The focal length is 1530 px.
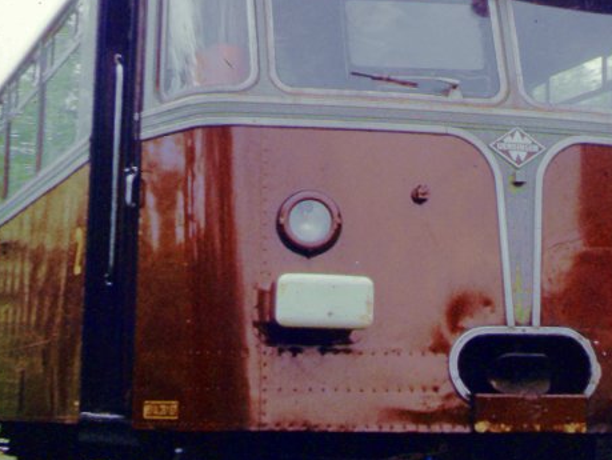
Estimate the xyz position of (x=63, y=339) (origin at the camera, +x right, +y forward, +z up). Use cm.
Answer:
(-116, 742, -52)

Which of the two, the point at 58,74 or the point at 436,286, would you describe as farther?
the point at 58,74

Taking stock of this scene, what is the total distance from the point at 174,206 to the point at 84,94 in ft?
4.93

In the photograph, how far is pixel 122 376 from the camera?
6.45m

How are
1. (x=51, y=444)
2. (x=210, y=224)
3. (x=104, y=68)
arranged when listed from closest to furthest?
(x=210, y=224) → (x=104, y=68) → (x=51, y=444)

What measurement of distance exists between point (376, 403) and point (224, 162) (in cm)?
106

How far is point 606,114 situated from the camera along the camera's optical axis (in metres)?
6.24

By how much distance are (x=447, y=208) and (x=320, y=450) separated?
42.0 inches

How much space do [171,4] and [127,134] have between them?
61 centimetres

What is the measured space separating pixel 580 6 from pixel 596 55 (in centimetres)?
22

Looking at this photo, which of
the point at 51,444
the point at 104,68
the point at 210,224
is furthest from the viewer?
the point at 51,444

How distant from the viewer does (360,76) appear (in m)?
6.02

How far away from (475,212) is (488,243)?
129mm

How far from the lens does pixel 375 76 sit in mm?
6034

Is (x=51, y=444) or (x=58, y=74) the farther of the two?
(x=51, y=444)

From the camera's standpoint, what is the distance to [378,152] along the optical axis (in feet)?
19.2

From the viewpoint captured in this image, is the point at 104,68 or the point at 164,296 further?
the point at 104,68

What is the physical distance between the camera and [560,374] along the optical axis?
19.9 ft

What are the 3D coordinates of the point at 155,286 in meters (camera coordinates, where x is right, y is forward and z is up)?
(-0.58, 5.95, -0.21)

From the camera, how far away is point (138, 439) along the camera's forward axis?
20.4 ft

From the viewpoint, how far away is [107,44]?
23.1 ft

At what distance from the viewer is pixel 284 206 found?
571 cm

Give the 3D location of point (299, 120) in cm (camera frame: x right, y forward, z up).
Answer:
(-3, 584, 42)
